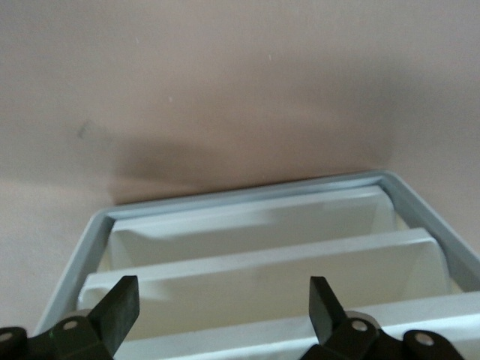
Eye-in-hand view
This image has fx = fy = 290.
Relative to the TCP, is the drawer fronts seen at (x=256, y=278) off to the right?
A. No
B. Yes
B. Yes
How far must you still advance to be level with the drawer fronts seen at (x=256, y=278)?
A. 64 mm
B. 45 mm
B. 45 mm
